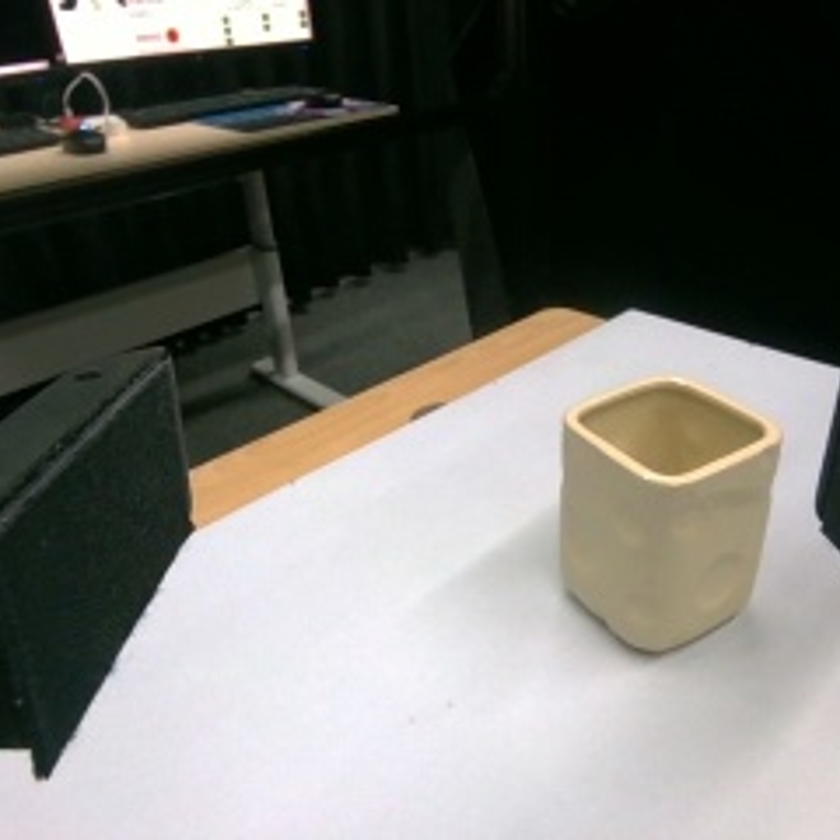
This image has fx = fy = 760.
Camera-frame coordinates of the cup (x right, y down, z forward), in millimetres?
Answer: [118, 17, 409]
